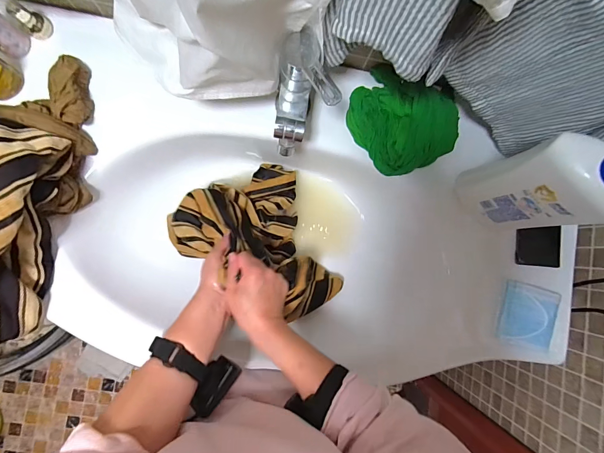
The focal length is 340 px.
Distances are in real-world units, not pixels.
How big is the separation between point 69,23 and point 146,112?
0.16 m

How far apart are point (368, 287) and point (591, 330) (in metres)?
0.44

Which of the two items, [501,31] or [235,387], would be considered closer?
[501,31]

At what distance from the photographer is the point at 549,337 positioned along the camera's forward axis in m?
0.54

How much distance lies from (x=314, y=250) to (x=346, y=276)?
0.08 m

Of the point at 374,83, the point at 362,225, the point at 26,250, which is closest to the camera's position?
the point at 26,250

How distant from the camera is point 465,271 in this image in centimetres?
55.5

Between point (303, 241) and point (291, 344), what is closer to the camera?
point (291, 344)

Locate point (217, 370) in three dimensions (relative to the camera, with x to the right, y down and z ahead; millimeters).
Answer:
(-107, 182, 426)

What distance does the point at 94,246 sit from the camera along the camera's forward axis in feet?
1.73

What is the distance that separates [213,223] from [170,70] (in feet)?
0.73

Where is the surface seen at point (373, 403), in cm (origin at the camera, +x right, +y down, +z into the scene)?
(7.5, 18.6, 35.4)

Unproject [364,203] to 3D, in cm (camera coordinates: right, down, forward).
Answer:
(11.5, -4.3, 62.2)

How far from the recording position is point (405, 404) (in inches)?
14.57

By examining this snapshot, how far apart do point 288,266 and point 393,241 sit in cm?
20.6

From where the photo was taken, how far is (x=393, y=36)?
1.014ft

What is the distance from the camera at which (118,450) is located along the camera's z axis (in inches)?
12.33

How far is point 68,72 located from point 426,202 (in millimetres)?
577

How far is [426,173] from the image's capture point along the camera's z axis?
1.839ft

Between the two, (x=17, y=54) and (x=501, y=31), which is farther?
(x=17, y=54)

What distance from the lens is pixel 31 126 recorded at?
18.25 inches

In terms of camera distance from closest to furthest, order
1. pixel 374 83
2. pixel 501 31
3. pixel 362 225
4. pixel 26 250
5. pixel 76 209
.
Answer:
pixel 501 31, pixel 26 250, pixel 76 209, pixel 374 83, pixel 362 225

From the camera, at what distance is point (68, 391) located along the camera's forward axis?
1353 millimetres
